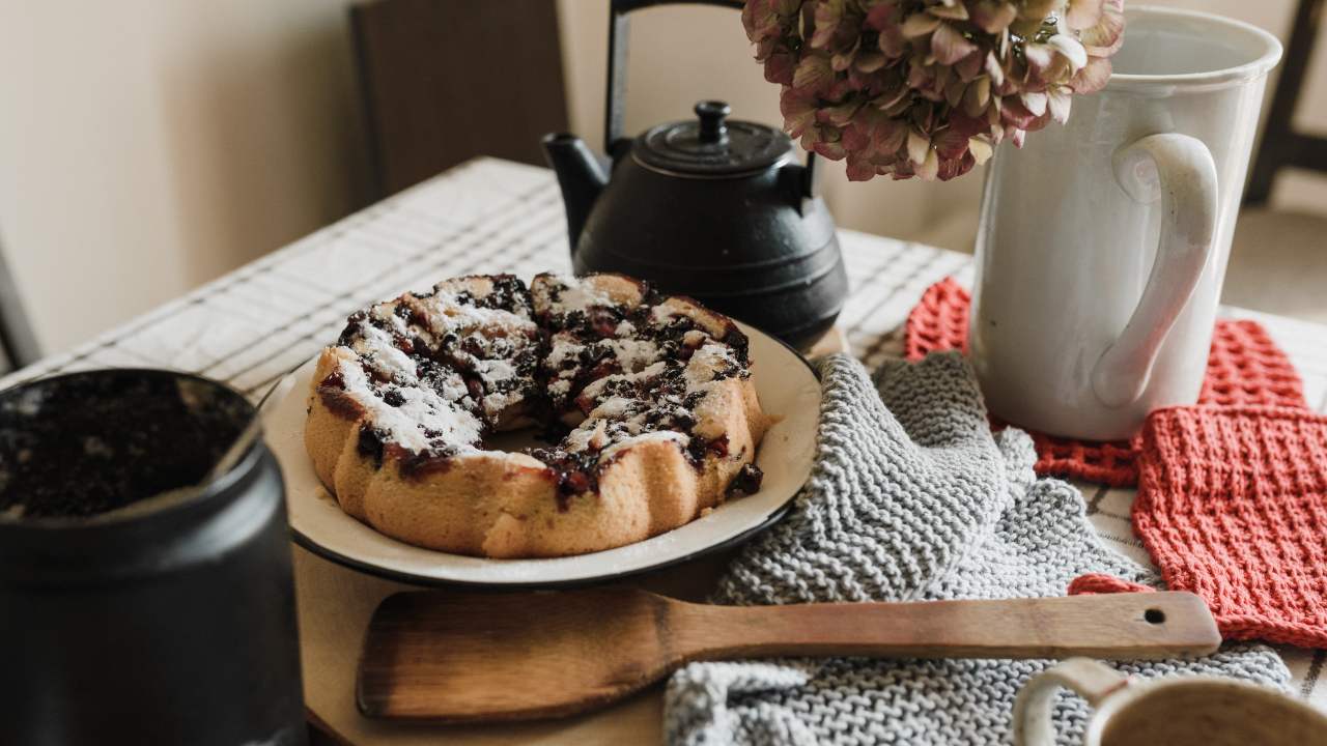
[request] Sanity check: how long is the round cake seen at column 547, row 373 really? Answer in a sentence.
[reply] The length of the round cake seen at column 547, row 373 is about 19.6 centimeters.
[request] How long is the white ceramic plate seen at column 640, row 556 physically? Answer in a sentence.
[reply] The actual length of the white ceramic plate seen at column 640, row 556 is close to 21.3 centimeters.
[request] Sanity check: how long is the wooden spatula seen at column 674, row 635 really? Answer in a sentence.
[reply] End to end, the wooden spatula seen at column 674, row 635 spans about 32.9 centimeters.
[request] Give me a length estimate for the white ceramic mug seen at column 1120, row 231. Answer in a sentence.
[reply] Measured end to end, the white ceramic mug seen at column 1120, row 231 is approximately 20.8 centimeters.
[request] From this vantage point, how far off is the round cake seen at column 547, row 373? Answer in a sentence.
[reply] The round cake seen at column 547, row 373 appears at a camera distance of 77.2 centimeters.
